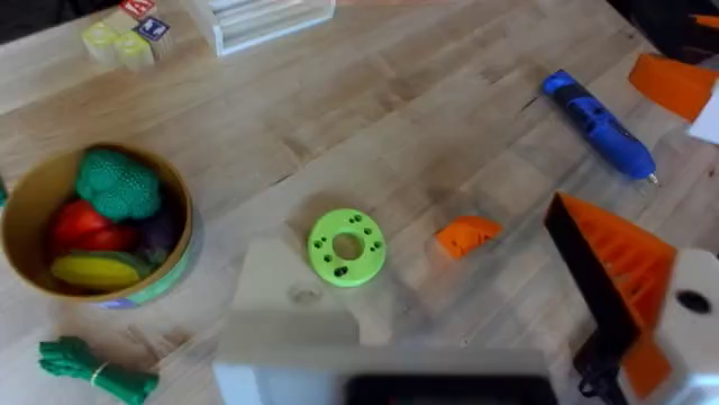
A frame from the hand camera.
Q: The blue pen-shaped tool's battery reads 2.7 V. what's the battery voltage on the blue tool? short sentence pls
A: The blue tool's battery reads 2.7 V.
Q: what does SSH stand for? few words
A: Secure Shell
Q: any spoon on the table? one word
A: No
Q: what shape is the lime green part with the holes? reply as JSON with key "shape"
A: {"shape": "round"}
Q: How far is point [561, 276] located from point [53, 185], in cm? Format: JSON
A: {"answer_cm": 59.6}
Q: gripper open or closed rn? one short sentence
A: The gripper looks open.
